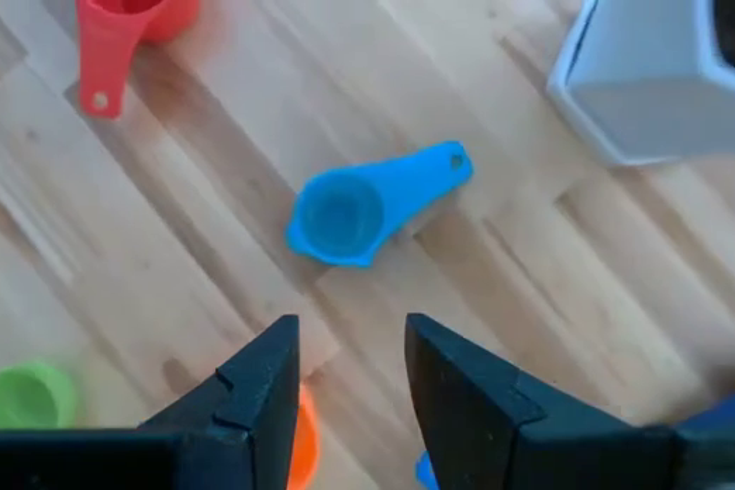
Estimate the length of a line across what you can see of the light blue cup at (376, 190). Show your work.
Physical size: about 10.8 cm
Opposite edges: (304, 254), (424, 149)
Size in pixels = sqrt((424 - 304)^2 + (254 - 149)^2) = 159 px
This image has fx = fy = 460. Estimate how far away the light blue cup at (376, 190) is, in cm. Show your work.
Depth = focal length * physical size / size in pixels = 460 * 10.8 / 159 = 31.2 cm
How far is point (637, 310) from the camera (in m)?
0.318
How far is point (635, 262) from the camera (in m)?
0.318
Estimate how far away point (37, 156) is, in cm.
34.2
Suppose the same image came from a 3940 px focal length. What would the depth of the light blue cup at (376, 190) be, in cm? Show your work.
Depth = focal length * physical size / size in pixels = 3940 * 10.8 / 159 = 267.6 cm
